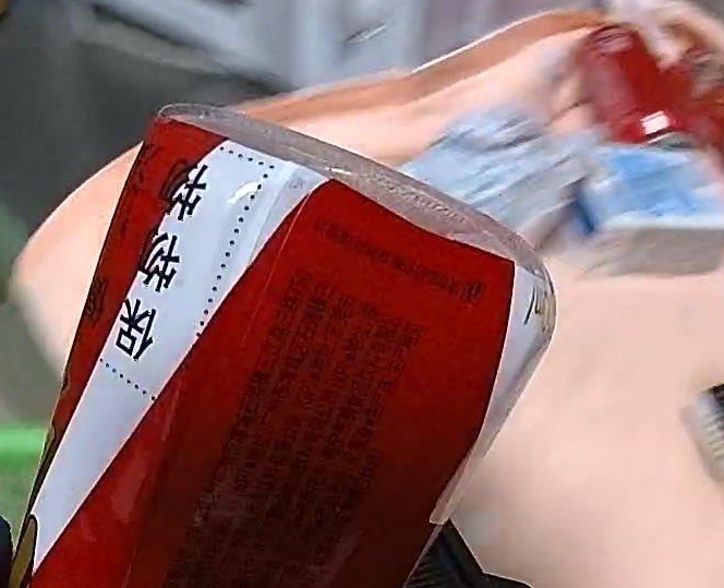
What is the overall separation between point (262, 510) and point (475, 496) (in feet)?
0.647

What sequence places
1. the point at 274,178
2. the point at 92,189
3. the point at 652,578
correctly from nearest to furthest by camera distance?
the point at 274,178, the point at 652,578, the point at 92,189

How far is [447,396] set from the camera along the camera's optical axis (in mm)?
78

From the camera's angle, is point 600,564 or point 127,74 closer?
point 600,564

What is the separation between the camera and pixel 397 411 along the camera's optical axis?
7.7 cm

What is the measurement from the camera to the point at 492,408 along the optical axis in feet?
0.266

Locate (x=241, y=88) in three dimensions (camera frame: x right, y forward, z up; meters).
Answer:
(-0.075, 0.425, 0.136)

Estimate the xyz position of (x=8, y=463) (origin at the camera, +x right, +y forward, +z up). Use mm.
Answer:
(-164, 277, -80)

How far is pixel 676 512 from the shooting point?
0.263 m

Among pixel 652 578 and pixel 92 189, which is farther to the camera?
pixel 92 189

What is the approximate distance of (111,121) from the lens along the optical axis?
1.307ft

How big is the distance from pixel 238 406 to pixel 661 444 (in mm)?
267

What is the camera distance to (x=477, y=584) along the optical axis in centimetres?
9.3

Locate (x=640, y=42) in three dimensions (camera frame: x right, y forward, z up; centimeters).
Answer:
(19.6, 40.7, 16.9)

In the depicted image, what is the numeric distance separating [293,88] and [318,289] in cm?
36.2

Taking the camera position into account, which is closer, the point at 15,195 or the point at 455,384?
the point at 455,384

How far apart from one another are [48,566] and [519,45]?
400mm

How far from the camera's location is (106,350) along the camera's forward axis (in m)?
0.077

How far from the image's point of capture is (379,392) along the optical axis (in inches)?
3.00

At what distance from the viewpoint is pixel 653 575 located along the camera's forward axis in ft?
0.798

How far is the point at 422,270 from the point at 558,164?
245mm

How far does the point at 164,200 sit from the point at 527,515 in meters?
0.223

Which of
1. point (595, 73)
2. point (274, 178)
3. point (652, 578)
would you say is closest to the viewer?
point (274, 178)
